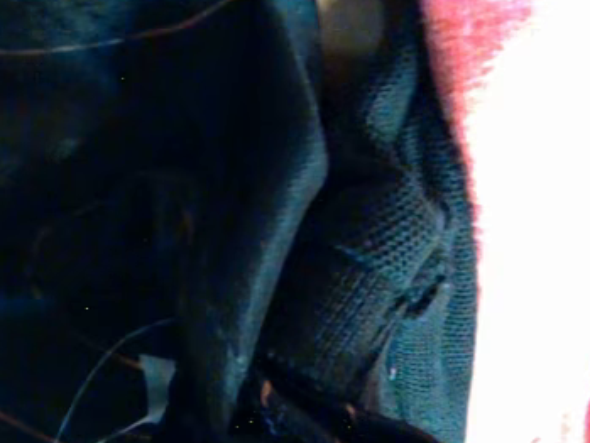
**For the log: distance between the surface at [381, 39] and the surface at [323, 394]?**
5.4 cm or so.

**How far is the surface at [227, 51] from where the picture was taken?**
I'd estimate 7.5 cm.

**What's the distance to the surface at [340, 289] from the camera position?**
Close to 8.6 cm.

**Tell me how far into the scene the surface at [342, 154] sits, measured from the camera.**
8.6 cm or so.

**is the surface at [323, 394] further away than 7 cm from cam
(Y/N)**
Y.

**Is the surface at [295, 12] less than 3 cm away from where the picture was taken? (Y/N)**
N.

